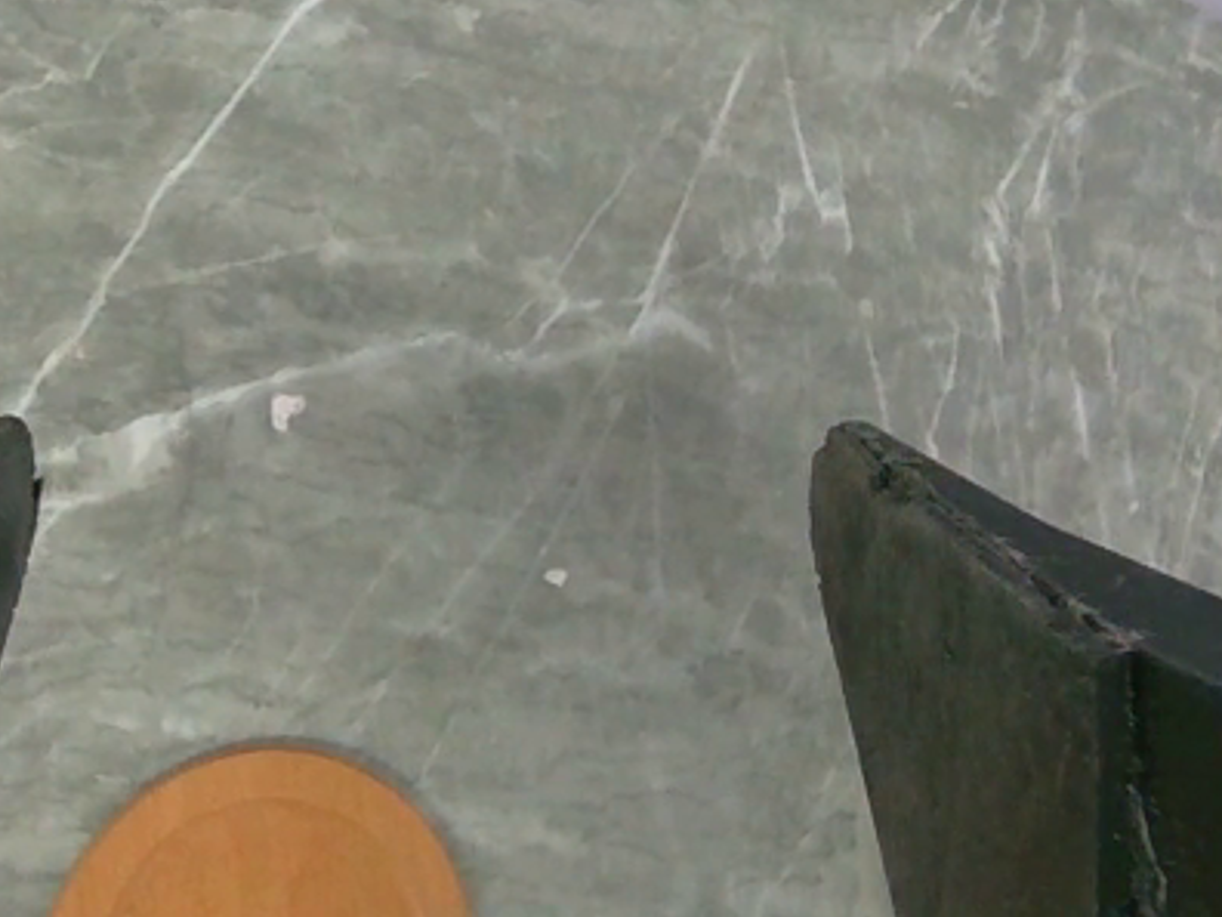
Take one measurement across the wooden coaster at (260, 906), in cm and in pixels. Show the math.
Actual size ≈ 8.2 cm
Opposite edges: (66, 887), (461, 887)
Size in pixels = 461 − 66 = 395 px
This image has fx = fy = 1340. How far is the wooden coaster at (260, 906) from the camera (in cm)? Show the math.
Depth = focal length × actual size ÷ size in pixels = 1340 × 8.2 ÷ 395 = 27.8 cm
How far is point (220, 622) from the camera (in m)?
0.291
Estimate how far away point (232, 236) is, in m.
0.320
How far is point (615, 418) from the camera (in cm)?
34.2
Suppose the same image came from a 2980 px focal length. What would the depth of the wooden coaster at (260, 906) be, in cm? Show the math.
Depth = focal length × actual size ÷ size in pixels = 2980 × 8.2 ÷ 395 = 61.9 cm
